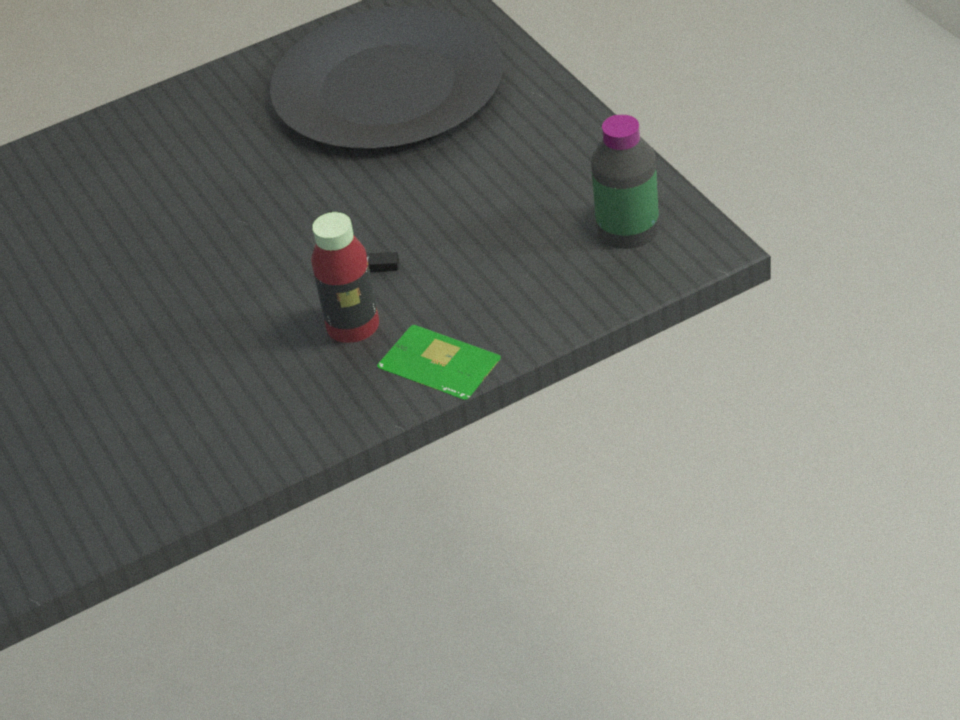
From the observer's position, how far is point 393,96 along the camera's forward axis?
1.773 metres

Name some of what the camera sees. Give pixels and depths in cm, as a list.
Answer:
- plug (383, 262): 159.9 cm

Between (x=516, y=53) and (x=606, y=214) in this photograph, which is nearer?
(x=606, y=214)

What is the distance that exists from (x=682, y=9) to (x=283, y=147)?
5.947 feet

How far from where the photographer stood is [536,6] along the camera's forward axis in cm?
347.2

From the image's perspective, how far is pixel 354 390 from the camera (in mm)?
1508

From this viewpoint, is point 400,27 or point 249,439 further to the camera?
point 400,27

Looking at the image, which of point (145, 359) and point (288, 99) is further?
point (288, 99)

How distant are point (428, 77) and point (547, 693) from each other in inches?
36.40

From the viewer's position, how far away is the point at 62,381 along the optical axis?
5.091 feet

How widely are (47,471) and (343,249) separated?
288 mm

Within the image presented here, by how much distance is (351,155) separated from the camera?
1.723 metres

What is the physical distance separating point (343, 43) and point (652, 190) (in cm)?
41.8

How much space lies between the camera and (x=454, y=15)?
183.7 cm

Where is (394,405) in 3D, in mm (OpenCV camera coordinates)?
(-67, 36, 1492)

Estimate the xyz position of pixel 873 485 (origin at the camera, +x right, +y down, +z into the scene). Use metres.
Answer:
(0.533, 0.170, 2.580)

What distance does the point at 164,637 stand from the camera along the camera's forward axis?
2.524 m

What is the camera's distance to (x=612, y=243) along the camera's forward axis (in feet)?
5.230
